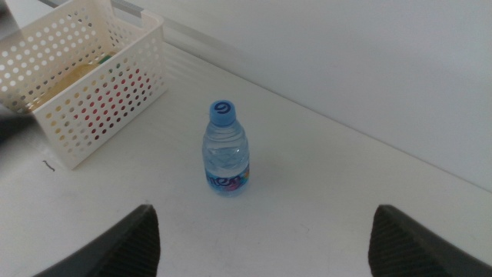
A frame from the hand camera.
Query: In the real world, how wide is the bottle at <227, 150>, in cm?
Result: 6.1 cm
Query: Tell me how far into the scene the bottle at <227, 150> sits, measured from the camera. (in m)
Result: 0.447 m
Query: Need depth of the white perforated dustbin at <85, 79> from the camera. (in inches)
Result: 18.9 in
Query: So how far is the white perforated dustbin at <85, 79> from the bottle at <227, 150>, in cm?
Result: 22.1 cm
